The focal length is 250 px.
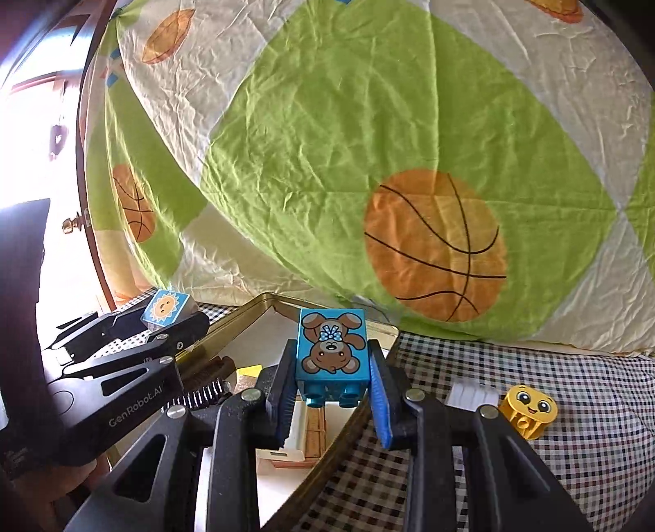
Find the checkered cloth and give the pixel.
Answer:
(573,409)

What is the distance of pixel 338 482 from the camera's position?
151 millimetres

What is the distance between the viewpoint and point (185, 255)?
380mm

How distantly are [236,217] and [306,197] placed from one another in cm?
11.1

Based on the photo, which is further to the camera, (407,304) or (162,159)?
(162,159)

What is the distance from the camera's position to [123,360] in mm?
87

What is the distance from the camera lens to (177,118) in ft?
0.816

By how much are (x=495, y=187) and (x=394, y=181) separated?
0.321ft

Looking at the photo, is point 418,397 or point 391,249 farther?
point 391,249

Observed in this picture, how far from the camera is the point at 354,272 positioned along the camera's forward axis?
268 millimetres

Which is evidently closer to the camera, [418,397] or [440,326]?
[418,397]

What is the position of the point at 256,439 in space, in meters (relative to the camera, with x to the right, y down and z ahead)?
(-0.023, 0.048, 0.063)

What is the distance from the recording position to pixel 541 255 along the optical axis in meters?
0.188

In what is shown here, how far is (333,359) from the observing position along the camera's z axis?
0.102 metres

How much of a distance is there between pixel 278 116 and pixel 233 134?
0.203 ft

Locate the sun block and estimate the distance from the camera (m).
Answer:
(166,309), 0.150 m

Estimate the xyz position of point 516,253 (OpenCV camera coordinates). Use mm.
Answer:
(184, -28, 198)

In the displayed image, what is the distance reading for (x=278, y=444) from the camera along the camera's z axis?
6.3cm

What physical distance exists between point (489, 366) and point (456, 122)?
10.53 inches

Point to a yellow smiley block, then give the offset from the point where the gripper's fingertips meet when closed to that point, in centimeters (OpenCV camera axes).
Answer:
[528,411], offset (17.8, 8.1, 2.1)
